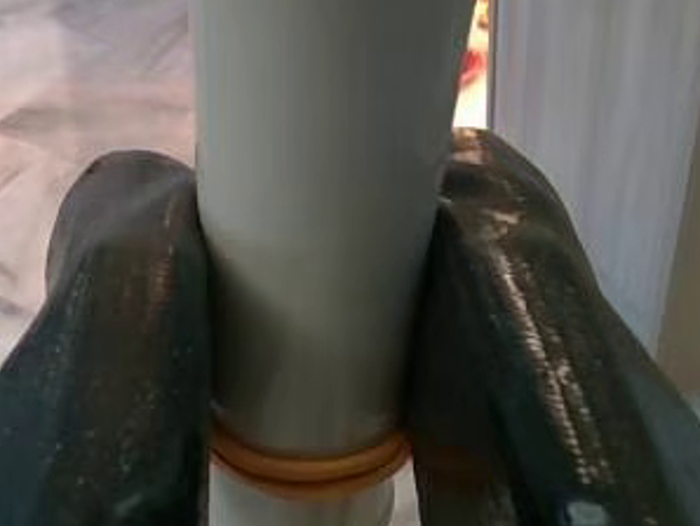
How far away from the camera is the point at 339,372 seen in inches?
3.38

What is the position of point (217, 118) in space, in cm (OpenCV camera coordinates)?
(-1.0, -1.1, 7.2)

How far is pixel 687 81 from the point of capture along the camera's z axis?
2.848 feet

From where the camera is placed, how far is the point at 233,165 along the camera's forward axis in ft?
0.24

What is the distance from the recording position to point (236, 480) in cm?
9.4

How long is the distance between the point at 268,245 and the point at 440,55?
2.0cm

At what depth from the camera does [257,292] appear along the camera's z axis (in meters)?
0.08

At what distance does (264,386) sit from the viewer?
0.09m

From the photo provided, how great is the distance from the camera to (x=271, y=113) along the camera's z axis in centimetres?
6.9

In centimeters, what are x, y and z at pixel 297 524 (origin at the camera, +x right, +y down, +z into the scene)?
(-0.6, 2.6, 10.1)

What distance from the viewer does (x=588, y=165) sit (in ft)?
3.51

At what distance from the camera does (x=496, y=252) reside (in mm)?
78

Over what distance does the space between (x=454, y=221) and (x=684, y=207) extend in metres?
0.89

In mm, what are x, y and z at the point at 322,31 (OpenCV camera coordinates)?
(-2, -16, 64)
